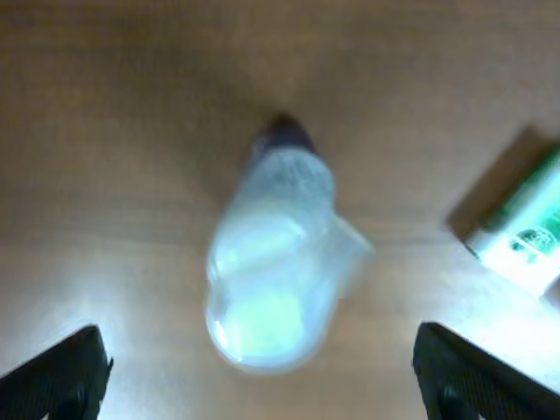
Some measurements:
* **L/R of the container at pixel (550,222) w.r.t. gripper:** Right
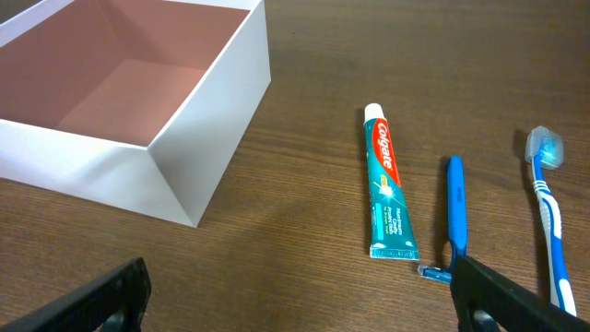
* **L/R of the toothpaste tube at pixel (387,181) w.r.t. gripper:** Right
